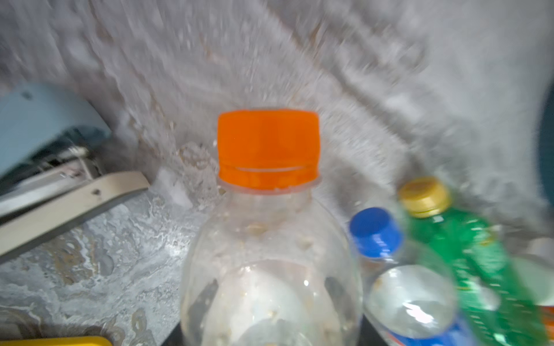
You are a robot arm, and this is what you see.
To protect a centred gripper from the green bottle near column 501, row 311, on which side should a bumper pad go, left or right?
right
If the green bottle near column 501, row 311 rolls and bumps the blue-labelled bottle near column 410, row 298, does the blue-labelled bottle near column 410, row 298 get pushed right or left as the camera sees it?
left
